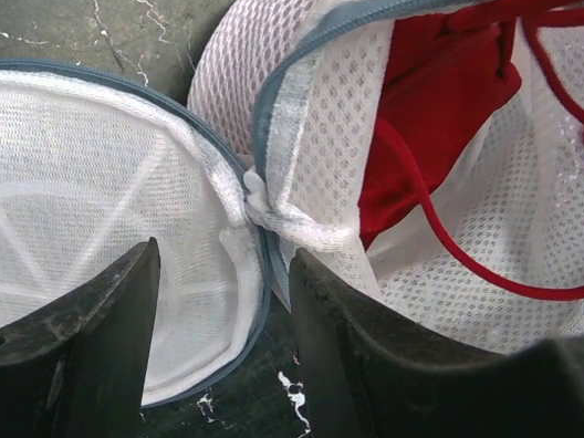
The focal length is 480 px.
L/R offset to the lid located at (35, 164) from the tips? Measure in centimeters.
left: 6 centimeters

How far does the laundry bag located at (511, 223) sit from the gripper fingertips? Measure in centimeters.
12 centimeters

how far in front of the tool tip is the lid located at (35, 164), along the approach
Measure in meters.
0.03 meters

